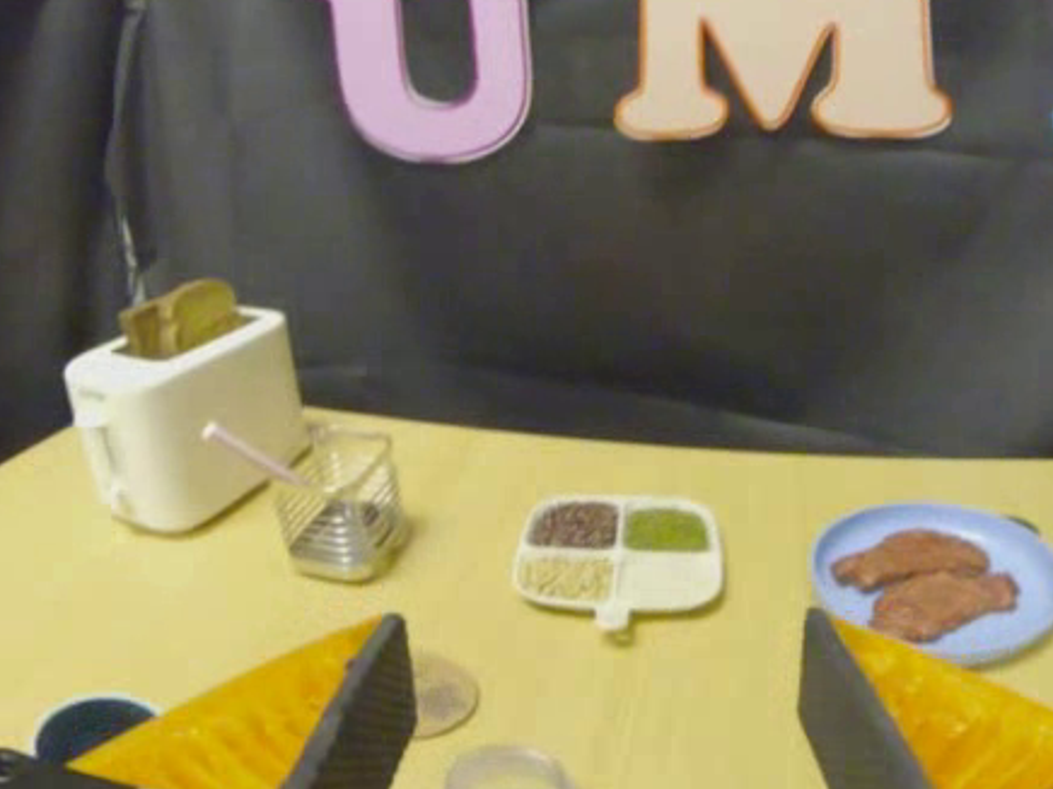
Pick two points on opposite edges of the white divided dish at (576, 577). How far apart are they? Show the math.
Real span ~ 14.8 cm
Edges: (516, 557), (723, 570)
Span in pixels = sqrt((723 - 516)**2 + (570 - 557)**2) = 207 px
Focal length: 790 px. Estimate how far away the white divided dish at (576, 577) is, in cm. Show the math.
Distance from the camera = focal length * real span / span in pixels = 790 * 14.8 / 207 = 56.5 cm
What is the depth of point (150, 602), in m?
0.484
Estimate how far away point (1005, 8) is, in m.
0.663
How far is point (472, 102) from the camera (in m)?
0.844
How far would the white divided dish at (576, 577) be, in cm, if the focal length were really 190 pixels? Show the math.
Distance from the camera = focal length * real span / span in pixels = 190 * 14.8 / 207 = 13.6 cm
